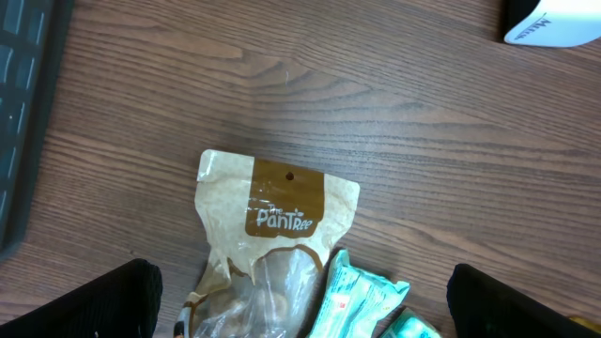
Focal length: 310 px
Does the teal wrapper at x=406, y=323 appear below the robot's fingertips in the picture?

Yes.

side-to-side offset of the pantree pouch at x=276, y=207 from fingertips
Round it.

Left 2 cm.

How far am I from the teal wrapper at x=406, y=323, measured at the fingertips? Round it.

25 cm.

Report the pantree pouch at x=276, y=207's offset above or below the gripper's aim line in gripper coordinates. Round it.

Down 7 cm.

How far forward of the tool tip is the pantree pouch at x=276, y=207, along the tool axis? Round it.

14 cm.

